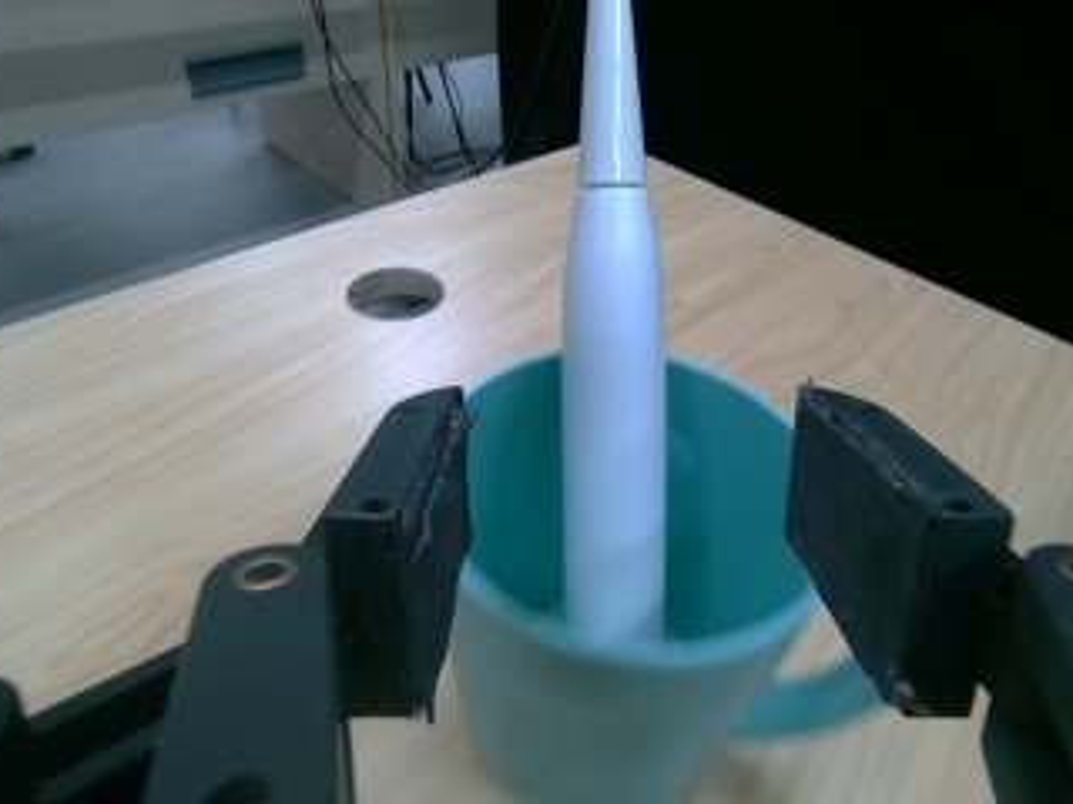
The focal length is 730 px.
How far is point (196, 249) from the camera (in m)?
1.488
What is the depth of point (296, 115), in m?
1.724
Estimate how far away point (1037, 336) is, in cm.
38.6
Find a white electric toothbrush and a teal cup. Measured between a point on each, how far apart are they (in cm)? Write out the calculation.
White electric toothbrush: at (615, 329), depth ~ 15.7 cm
Teal cup: at (605, 721), depth ~ 13.8 cm
Offset across the image ~ 7.6 cm
Depth offset = 15.7 - 13.8 = 1.9 cm
Straight-line distance = sqrt(offset across the image**2 + depth offset**2) = sqrt(7.6**2 + 1.9**2) = 7.8 cm
